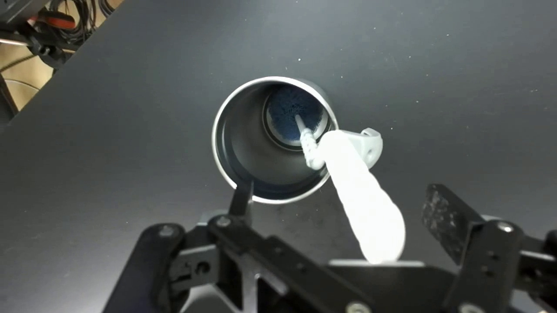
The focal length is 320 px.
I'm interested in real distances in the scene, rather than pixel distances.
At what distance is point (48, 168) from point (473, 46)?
2.054 ft

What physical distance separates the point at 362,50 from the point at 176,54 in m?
0.249

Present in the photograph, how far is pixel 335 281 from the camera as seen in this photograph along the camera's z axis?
0.253 feet

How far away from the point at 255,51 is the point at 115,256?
0.391 metres

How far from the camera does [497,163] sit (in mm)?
422

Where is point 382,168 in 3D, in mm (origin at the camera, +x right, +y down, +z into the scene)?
(140, 14, 438)

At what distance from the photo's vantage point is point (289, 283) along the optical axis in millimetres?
80

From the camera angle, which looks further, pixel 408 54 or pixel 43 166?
pixel 43 166

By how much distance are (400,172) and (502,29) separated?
8.31 inches

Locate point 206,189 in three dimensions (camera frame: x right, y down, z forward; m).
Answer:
(-0.109, 0.046, 0.473)

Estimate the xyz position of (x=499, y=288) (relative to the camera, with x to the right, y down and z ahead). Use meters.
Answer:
(0.054, 0.032, 0.078)

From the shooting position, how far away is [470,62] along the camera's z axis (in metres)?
0.400

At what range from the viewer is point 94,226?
1.666 feet

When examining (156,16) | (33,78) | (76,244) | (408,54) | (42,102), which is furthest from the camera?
(33,78)

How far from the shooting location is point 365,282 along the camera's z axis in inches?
3.52

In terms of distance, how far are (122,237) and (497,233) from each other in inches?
20.54

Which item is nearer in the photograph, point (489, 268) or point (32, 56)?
point (489, 268)

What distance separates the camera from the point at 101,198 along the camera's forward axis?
496mm

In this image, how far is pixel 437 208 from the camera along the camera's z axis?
0.484ft

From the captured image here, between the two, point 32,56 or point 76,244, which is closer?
point 76,244

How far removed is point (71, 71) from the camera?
1.513 ft

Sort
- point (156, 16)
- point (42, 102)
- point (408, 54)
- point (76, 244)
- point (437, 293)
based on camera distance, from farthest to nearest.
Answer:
point (76, 244)
point (42, 102)
point (156, 16)
point (408, 54)
point (437, 293)

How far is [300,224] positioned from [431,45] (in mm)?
296
